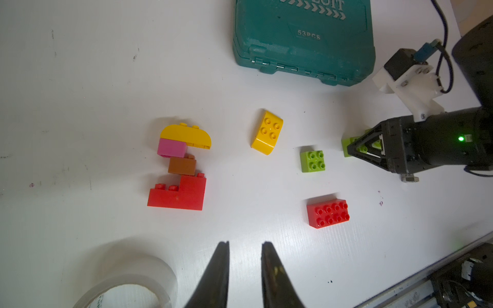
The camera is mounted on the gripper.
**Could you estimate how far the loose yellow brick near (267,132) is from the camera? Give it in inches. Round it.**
10 in.

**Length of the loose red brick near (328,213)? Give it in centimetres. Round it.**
7 cm.

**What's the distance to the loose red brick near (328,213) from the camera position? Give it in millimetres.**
271 mm.

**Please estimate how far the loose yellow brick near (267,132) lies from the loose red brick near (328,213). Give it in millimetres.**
154 mm.

